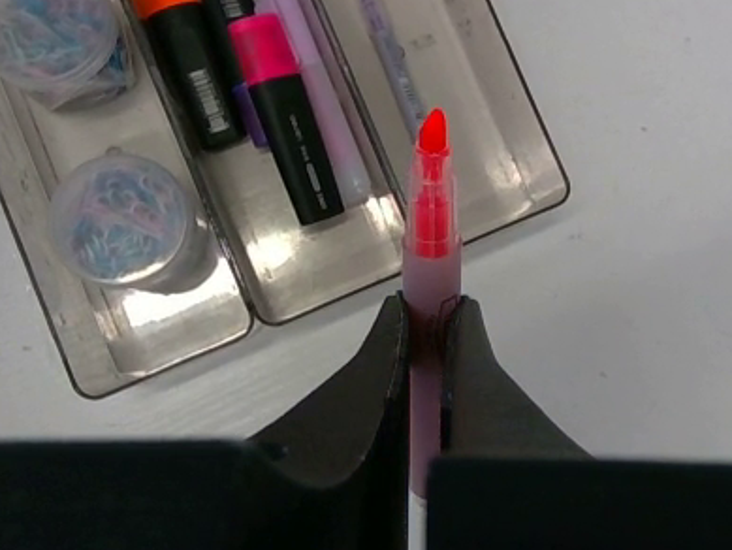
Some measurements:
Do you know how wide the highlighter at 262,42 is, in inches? Edge to edge, the highlighter at 262,42 spans 1.0in.
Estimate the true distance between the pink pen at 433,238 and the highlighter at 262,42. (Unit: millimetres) As the crow flies, the pink pen at 433,238 to the highlighter at 262,42 is 265mm.
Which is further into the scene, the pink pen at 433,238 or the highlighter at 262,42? Measured from the camera, the farther of the pink pen at 433,238 and the highlighter at 262,42 is the highlighter.
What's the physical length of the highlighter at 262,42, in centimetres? Based on the photo, the length of the highlighter at 262,42 is estimated at 10.5cm.
